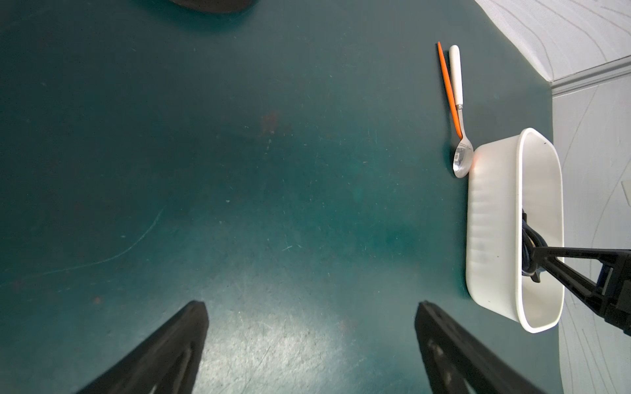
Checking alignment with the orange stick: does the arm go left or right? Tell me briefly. Looks like right.
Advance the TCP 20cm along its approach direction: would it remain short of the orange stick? Yes.
